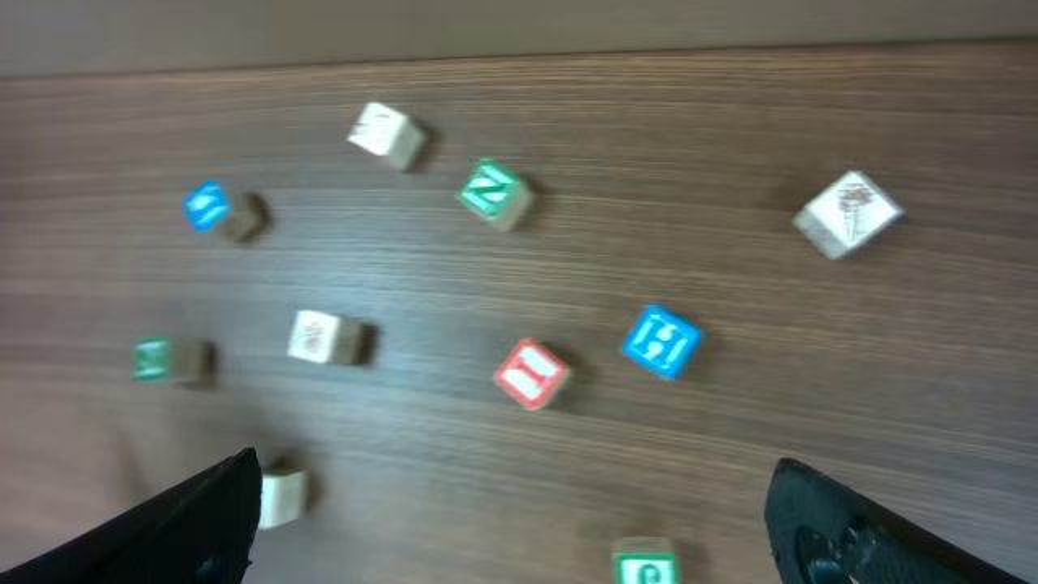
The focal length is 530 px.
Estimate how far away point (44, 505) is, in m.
0.399
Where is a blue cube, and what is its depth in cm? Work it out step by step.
Position in the image: (660, 343)
Opposite edges: (634, 325), (688, 358)
Size in pixels = √((688 - 634)² + (358 - 325)²) = 63 px
Physical size ≈ 3.3 cm
Depth = focal length · physical size / size in pixels = 530 · 3.3 / 63 = 27.8 cm
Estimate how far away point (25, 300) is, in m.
0.439
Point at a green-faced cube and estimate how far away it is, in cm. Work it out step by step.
Position in the image: (495, 197)
Opposite edges: (470, 176), (522, 213)
Size in pixels = √((522 - 470)² + (213 - 176)²) = 64 px
Physical size ≈ 3.9 cm
Depth = focal length · physical size / size in pixels = 530 · 3.9 / 64 = 32.3 cm
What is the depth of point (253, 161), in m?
0.404
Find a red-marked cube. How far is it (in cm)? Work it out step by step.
Position in the image: (531, 375)
Opposite edges: (508, 358), (555, 393)
Size in pixels = √((555 - 508)² + (393 - 358)²) = 59 px
Physical size ≈ 3.3 cm
Depth = focal length · physical size / size in pixels = 530 · 3.3 / 59 = 29.6 cm
